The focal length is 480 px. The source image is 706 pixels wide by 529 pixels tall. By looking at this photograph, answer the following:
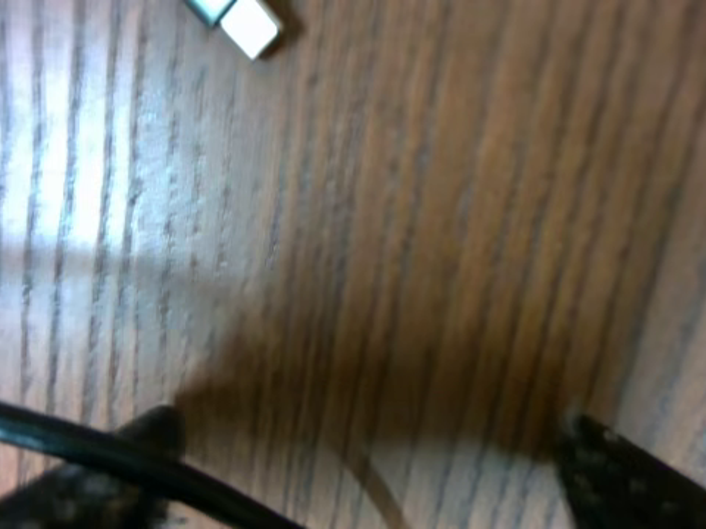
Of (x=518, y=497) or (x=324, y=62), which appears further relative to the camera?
(x=518, y=497)

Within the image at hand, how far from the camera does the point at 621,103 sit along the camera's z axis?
76 millimetres

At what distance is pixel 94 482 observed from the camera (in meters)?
0.070

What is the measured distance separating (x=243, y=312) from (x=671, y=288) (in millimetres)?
79

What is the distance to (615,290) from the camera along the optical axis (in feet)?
0.278

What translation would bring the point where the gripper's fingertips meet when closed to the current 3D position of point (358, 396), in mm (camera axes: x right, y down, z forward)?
(-2, -8, -1)

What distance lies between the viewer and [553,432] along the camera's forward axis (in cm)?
9.4

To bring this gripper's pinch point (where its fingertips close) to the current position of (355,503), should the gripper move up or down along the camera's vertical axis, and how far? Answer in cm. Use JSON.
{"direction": "down", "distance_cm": 1.7}

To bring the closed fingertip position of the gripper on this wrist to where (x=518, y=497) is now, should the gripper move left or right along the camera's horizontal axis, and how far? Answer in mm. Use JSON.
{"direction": "right", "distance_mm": 32}

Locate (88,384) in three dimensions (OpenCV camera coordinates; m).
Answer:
(-0.052, 0.024, 0.097)

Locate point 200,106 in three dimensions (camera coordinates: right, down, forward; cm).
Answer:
(-2.5, -2.6, 8.0)

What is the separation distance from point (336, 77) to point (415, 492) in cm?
8.3

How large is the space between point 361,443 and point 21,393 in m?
0.069

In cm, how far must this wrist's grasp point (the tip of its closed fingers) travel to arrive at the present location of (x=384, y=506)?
1.9

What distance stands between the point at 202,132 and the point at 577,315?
0.074 m

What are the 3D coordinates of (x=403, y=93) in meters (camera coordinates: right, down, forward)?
(0.008, -0.028, 0.078)

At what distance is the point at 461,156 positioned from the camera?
0.262ft

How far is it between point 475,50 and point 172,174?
0.055 m

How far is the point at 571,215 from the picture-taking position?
0.269 ft

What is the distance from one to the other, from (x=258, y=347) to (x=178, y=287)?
1.8 centimetres

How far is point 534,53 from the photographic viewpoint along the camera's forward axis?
0.244 ft

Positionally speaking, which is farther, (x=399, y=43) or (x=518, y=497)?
(x=518, y=497)

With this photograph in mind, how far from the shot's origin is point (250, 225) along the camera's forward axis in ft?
0.280

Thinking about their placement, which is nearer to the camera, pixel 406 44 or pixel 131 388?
pixel 406 44

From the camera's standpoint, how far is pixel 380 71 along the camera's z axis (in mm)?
77
